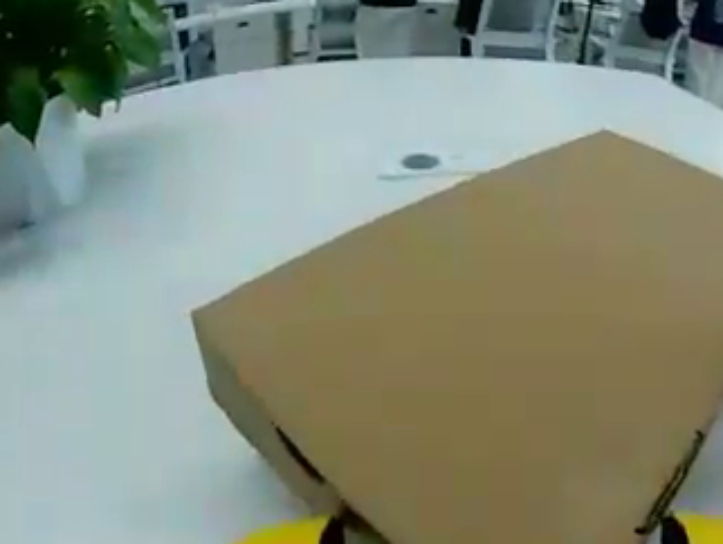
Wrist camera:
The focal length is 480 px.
Operator: Report the depth value at the point at [531, 455]. I need it in meters.
Robot: 0.104 m
Operator: Checking: how far is the point at [250, 297] from my camera right now? I need it in meters.
Robot: 0.162 m
Operator: Along the viewing direction, how far away is the point at [632, 275]? I need it in meters.
Robot: 0.153 m
Operator: What's the z-distance of the point at [317, 205] from the camera? I need it in meters.
Robot: 0.415 m
Operator: what is distance between the point at [531, 455] and the point at [692, 493]
I need it in meters.
Robot: 0.140 m
Operator: Give me the range from the camera to the point at [692, 493]. I need it in meters.
Robot: 0.165 m
